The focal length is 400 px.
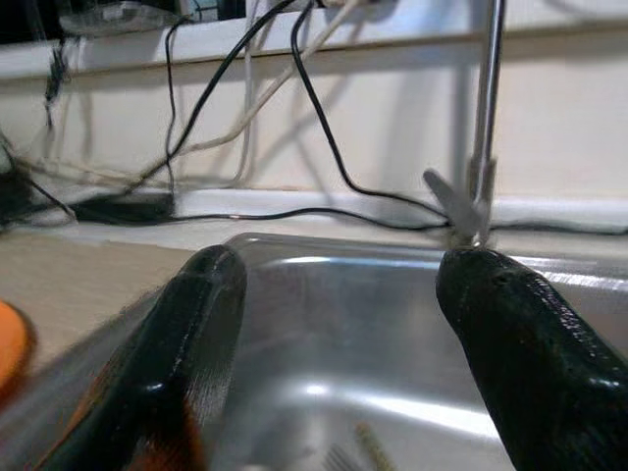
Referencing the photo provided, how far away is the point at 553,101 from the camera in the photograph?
0.38m

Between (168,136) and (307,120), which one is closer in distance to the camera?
(307,120)

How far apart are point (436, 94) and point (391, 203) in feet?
0.43

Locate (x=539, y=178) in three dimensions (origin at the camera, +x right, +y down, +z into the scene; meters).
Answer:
(0.241, -0.055, 0.414)

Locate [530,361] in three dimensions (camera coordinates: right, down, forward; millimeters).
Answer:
(37, 22, 66)

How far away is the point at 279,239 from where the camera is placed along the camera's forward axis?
44.2 cm

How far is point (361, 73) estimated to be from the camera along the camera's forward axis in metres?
0.43

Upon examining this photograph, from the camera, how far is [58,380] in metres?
0.24

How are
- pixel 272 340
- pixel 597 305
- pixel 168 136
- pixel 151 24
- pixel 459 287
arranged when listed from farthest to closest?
1. pixel 168 136
2. pixel 151 24
3. pixel 272 340
4. pixel 597 305
5. pixel 459 287

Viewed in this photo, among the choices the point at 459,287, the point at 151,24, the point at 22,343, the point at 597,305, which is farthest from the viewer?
the point at 151,24

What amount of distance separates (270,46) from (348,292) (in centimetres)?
27.9

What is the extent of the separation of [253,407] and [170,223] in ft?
0.88

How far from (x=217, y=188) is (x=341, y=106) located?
21.3cm

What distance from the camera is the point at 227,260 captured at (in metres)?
0.09

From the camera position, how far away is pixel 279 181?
20.37 inches

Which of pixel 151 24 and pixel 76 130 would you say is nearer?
pixel 151 24

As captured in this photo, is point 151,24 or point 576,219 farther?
point 151,24

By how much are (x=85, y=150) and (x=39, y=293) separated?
32.2 centimetres

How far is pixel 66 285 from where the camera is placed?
0.37 metres

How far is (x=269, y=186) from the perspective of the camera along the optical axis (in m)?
0.53

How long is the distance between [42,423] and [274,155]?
367 millimetres

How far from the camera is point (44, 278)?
1.271 ft

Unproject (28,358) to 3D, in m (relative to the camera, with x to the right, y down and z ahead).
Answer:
(-0.193, 0.088, 0.265)
